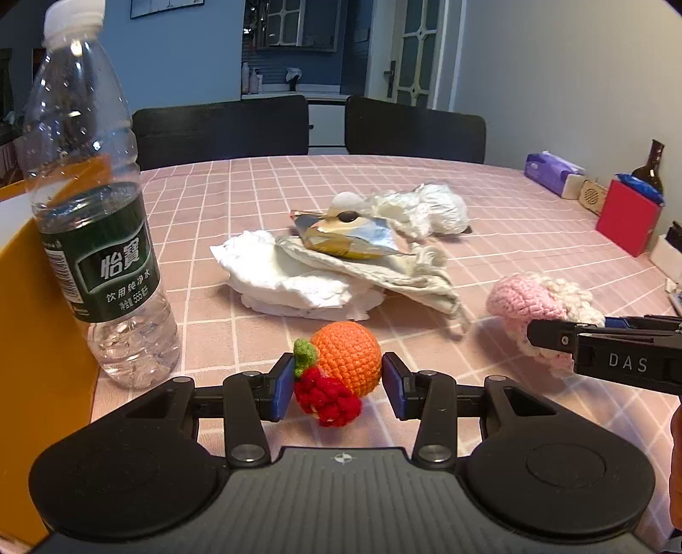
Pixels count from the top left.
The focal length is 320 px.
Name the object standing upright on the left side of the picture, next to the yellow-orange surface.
A plastic water bottle
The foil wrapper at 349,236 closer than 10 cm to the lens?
no
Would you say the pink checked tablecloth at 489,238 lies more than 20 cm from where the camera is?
yes
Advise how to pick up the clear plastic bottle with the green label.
Grip it gently around the body and keep it upright, as the thin plastic can crush easily.
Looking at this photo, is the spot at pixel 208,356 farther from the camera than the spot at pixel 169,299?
no
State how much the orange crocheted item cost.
I can't tell its price from the photo.
